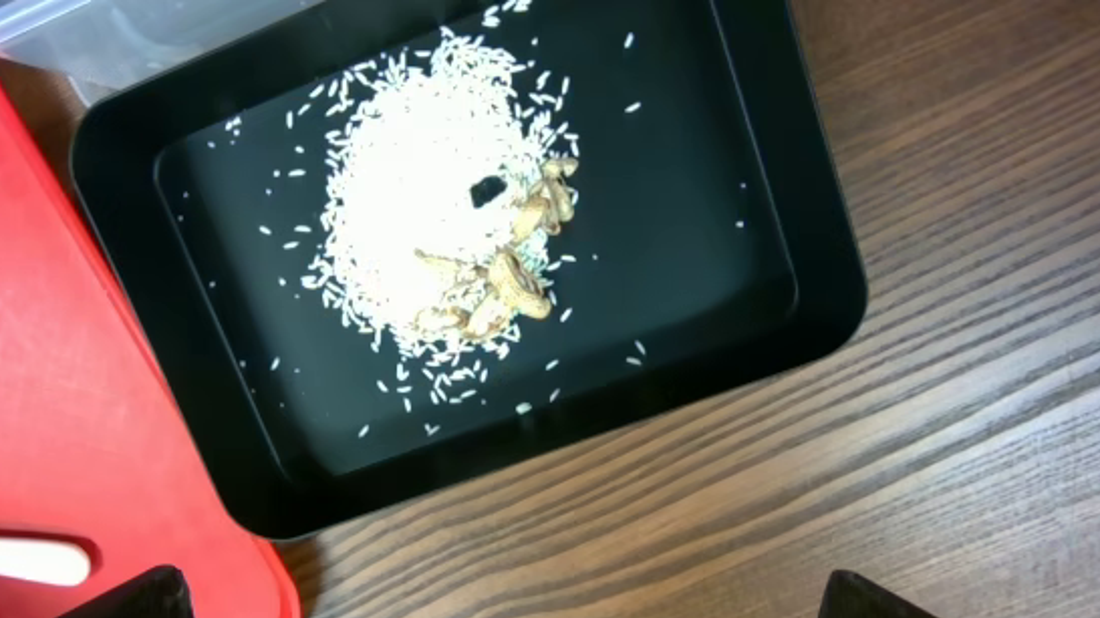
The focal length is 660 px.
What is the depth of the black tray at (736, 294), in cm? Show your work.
Real size ≈ 27.1 cm
Edge pixels: (144, 327), (811, 98)
Size in pixels = √((811 − 144)² + (327 − 98)²) = 705 px
Distance from the camera = focal length × real size / size in pixels = 660 × 27.1 / 705 = 25.4 cm
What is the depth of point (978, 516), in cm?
29.7
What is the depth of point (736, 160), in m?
0.272
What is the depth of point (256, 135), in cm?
27.9
